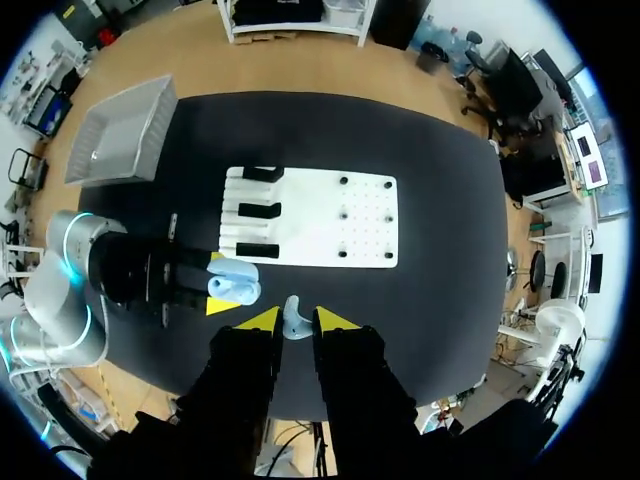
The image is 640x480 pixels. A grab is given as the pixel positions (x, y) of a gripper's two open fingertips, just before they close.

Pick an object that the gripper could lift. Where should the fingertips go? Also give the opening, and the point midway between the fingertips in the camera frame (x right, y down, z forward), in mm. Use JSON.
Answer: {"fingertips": [[261, 226], [263, 200]], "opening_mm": 41, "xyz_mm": [-70, -32, 329]}

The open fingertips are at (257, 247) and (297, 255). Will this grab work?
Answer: No

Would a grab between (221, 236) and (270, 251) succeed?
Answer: No

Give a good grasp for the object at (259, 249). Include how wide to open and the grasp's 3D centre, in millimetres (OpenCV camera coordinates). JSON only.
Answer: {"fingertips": [[259, 263], [260, 237]], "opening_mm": 40, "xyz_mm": [-72, 27, 324]}

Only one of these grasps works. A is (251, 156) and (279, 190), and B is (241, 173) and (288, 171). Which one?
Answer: B

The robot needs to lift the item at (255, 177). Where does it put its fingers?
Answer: [[262, 188], [266, 165]]

